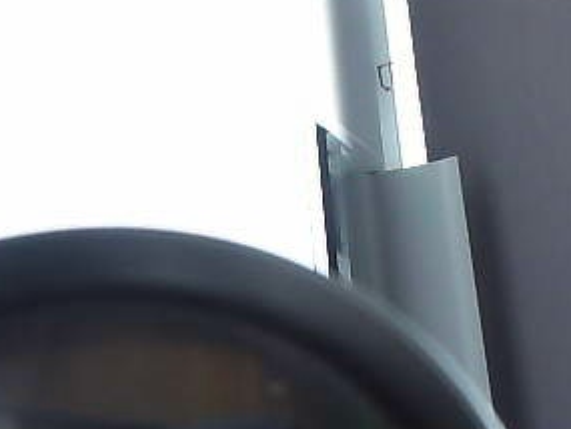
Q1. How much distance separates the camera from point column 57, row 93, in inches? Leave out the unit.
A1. 12.9

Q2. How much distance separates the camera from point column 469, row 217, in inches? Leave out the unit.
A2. 23.2

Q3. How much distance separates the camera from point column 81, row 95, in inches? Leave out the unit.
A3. 13.4

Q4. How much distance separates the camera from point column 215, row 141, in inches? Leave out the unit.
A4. 16.6

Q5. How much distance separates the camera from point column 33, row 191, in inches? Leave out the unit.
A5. 11.9

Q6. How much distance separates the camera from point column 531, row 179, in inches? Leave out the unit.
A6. 22.6

